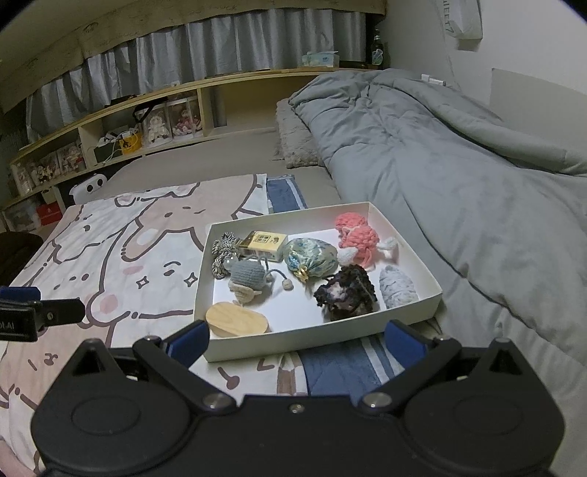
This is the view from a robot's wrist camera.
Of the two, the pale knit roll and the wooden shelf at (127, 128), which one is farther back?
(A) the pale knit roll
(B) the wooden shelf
(B)
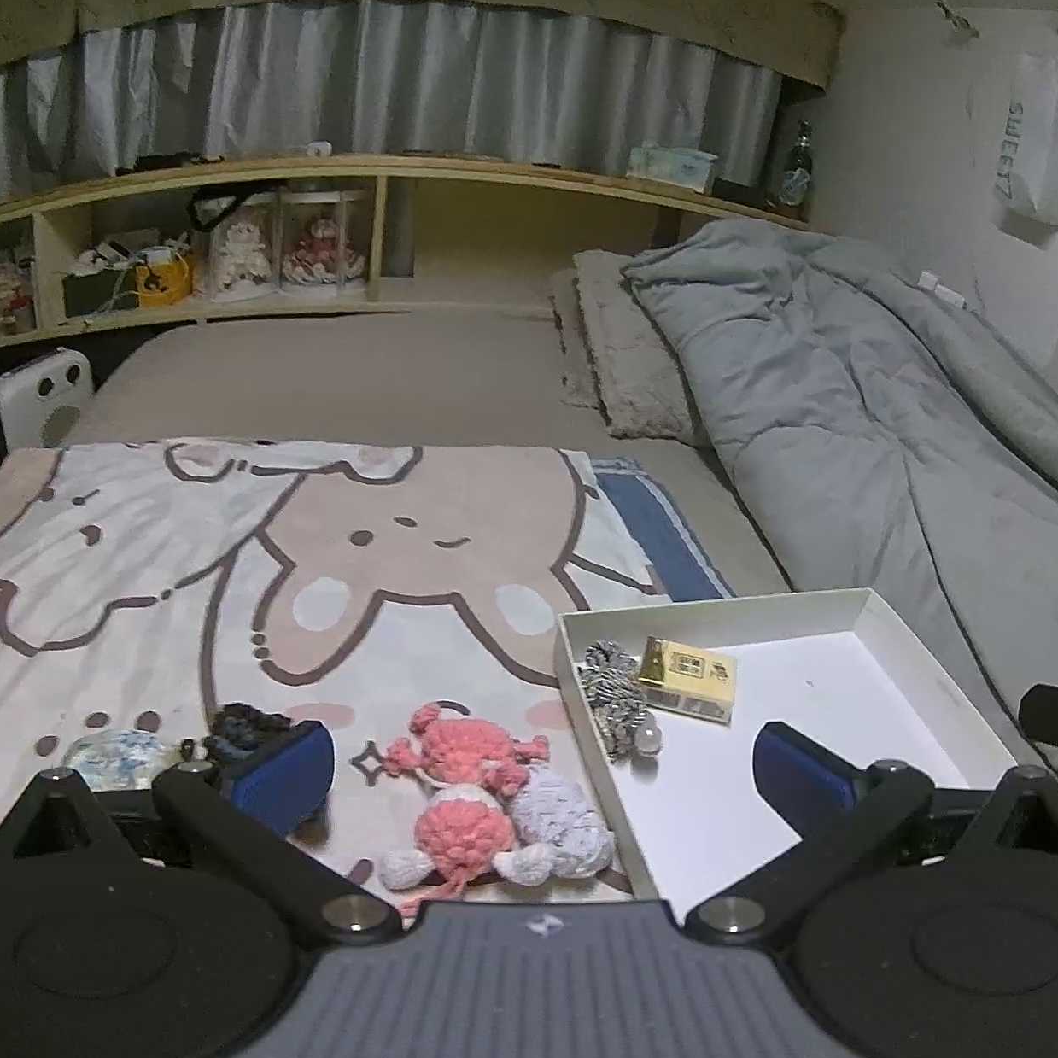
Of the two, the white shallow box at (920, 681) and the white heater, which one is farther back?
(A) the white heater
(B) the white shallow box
(A)
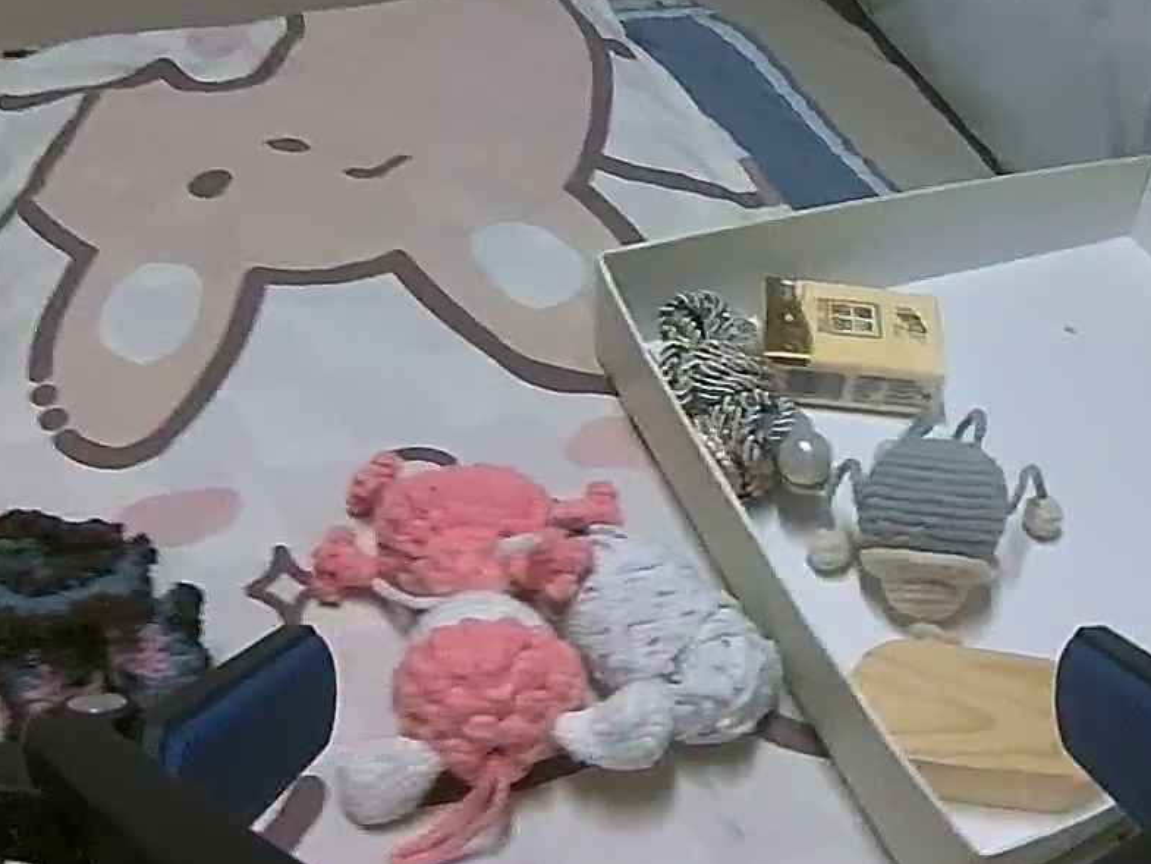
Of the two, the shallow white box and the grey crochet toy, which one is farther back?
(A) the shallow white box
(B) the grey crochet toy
(A)
